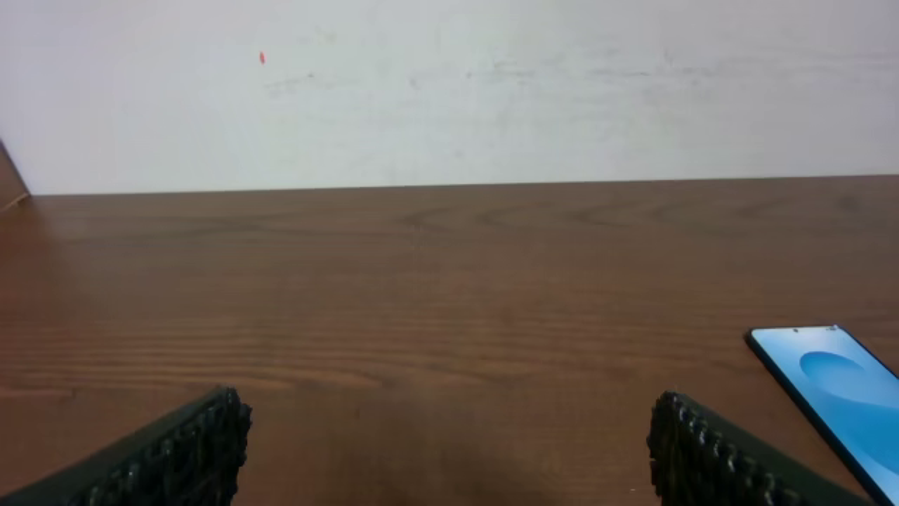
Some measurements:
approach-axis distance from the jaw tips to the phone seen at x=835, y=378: 0.166 metres
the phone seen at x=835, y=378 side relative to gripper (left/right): right
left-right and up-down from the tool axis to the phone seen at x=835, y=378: right 0.258 metres and down 0.138 metres
